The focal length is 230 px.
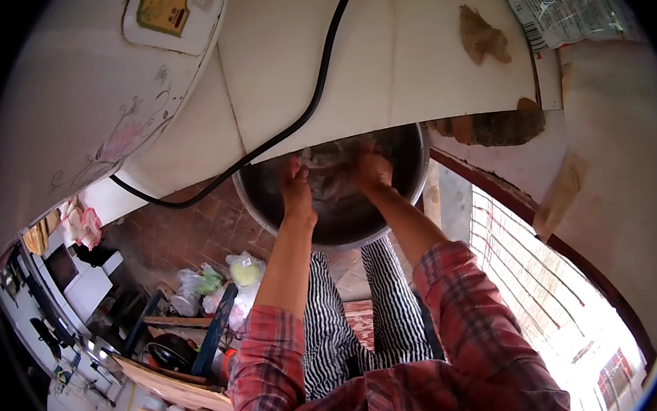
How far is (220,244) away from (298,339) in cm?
95.7

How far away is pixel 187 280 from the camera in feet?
3.308

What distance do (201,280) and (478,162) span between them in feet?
4.045

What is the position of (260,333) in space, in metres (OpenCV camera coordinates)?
(-0.088, 0.160, 0.252)

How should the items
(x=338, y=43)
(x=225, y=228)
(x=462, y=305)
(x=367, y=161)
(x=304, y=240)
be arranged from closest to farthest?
(x=338, y=43) < (x=462, y=305) < (x=304, y=240) < (x=367, y=161) < (x=225, y=228)

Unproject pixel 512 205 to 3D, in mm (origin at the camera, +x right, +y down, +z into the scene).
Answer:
(323, -3, 314)

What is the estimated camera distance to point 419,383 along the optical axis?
0.180 metres

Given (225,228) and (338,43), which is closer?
(338,43)

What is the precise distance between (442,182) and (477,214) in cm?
32.1

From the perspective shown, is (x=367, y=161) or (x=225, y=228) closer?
(x=367, y=161)

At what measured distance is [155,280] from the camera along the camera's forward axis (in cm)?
125.8

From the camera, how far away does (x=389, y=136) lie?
446mm

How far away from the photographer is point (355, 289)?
3.859 feet

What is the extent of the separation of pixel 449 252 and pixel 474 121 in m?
0.162

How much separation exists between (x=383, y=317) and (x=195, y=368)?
2.518 ft

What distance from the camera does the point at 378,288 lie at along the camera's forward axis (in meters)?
0.632

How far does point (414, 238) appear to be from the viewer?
0.324m

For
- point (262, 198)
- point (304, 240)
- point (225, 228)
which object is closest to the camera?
point (304, 240)

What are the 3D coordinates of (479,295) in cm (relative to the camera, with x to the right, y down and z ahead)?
(16.5, 9.8, 20.2)

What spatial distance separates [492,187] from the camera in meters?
0.377

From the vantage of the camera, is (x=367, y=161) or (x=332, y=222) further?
(x=332, y=222)

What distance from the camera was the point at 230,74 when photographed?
15.6 cm

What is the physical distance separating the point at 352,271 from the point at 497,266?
75.3 cm
